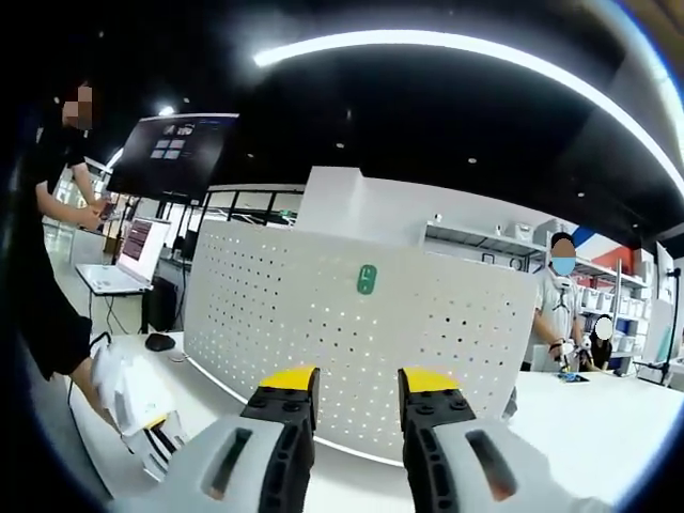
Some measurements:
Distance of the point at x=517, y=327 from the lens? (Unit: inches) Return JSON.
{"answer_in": 10.4}
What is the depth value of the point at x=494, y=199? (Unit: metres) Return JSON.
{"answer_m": 2.648}
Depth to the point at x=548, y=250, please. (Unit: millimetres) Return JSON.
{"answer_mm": 1815}
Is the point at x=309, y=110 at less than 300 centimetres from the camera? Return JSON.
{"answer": true}
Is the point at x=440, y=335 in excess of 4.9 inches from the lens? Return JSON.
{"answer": true}
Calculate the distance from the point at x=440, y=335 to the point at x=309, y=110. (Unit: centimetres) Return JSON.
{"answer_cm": 267.4}
